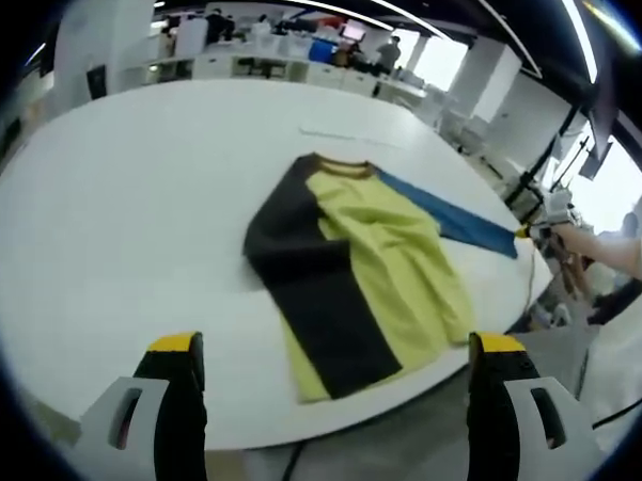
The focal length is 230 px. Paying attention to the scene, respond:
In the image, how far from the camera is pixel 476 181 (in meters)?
0.672

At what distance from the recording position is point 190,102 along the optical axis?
1.761 ft

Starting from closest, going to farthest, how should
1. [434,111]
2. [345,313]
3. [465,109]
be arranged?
[345,313]
[434,111]
[465,109]

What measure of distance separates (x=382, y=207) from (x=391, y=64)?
4796mm

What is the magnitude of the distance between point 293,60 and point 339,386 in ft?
8.220

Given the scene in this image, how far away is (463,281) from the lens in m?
0.326

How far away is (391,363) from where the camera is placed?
216 millimetres

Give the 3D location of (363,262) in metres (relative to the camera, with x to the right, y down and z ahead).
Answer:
(0.055, 0.029, 0.291)

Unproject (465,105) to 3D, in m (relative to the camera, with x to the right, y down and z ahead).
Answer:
(2.607, -2.513, 2.983)

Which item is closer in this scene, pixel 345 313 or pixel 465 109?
pixel 345 313

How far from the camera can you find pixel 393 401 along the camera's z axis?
0.619 ft

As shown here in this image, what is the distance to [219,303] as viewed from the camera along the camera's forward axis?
0.719 ft

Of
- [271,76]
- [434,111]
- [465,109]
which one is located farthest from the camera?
[271,76]

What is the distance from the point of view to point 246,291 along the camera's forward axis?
0.237 meters

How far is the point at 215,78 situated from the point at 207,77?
8.0 centimetres

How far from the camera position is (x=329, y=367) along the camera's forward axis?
0.201 meters

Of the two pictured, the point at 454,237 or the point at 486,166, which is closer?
the point at 454,237

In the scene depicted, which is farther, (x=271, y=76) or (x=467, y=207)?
(x=271, y=76)

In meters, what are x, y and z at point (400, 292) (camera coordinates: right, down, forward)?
(0.097, 0.065, 0.264)

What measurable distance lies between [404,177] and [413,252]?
242 millimetres

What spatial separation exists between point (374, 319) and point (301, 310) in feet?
0.281

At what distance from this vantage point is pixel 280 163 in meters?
0.408

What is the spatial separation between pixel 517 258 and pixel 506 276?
131mm
